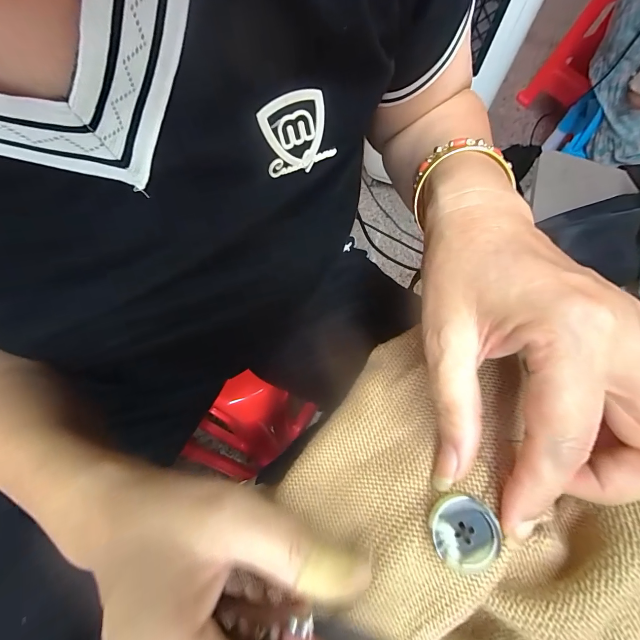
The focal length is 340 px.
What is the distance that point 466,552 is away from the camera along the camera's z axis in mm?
127

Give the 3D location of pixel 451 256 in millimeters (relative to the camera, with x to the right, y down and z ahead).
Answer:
(56, -27, 145)

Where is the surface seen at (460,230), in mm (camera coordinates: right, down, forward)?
(63, -40, 151)

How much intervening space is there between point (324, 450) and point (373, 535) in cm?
4.1

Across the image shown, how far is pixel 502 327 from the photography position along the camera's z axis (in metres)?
0.13

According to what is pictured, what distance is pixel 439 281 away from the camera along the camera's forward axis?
0.15 metres

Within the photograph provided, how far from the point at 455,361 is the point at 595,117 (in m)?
1.33

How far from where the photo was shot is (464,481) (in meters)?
0.14

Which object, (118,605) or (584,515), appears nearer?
(118,605)

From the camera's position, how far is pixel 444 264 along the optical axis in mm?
147

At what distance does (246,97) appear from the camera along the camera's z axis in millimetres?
152

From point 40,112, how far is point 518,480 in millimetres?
218

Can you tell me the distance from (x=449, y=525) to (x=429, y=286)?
0.10 metres

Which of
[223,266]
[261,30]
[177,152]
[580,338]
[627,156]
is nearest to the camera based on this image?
[580,338]

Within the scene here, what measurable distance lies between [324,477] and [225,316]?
0.13 metres

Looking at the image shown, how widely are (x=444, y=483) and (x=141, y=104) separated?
19.7 cm

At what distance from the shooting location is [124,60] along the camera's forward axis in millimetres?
121

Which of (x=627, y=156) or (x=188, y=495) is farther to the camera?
(x=627, y=156)

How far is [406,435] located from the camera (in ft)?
0.53

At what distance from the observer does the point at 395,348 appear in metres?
0.20

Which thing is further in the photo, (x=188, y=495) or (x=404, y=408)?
(x=404, y=408)

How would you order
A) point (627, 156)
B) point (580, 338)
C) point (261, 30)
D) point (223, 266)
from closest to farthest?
point (580, 338) < point (261, 30) < point (223, 266) < point (627, 156)

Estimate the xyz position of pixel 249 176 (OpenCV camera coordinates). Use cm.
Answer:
(-3.7, -7.6, 17.9)
